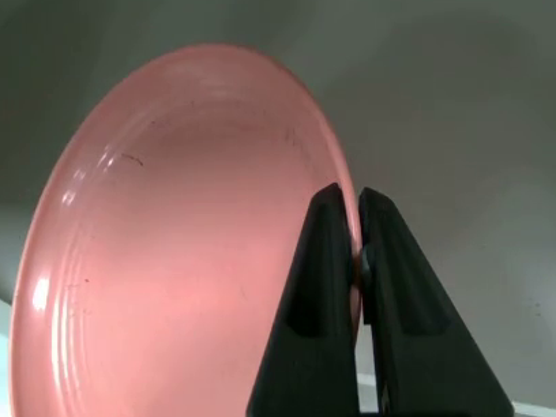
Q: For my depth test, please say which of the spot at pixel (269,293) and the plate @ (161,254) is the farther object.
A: The plate @ (161,254)
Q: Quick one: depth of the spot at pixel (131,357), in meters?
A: ~0.166 m
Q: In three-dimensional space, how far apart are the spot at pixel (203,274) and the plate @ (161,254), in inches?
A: ~0.8 in
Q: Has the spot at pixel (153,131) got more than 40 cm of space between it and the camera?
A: Nope
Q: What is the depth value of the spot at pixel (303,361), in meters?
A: ~0.072 m
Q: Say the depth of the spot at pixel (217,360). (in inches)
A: ~5.8 in
